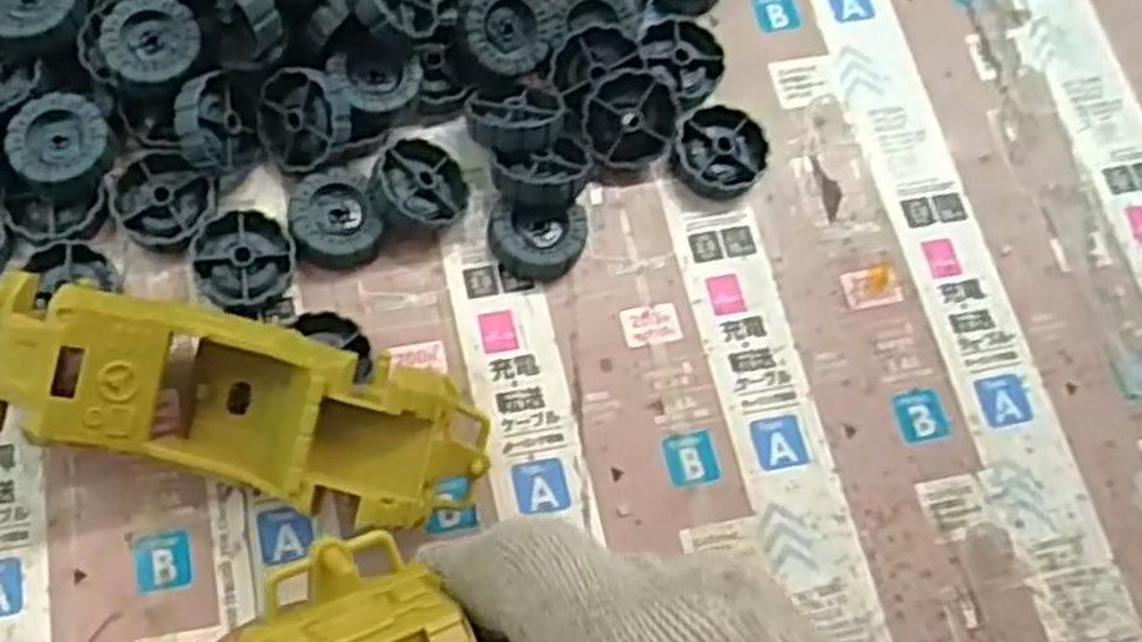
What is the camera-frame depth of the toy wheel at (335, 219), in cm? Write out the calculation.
Edge pixels: (335, 168), (335, 270)
Actual span parallel to the image plane ≈ 4.0 cm
Span in the image = 270 - 168 = 102 px
Focal length ≈ 970 px
Distance from the camera = focal length · actual span / span in the image = 970 · 4.0 / 102 = 38.0 cm
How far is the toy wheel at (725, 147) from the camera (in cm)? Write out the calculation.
Edge pixels: (670, 153), (769, 153)
Actual span parallel to the image plane ≈ 4.0 cm
Span in the image = 769 - 670 = 99 px
Distance from the camera = focal length · actual span / span in the image = 970 · 4.0 / 99 = 39.2 cm
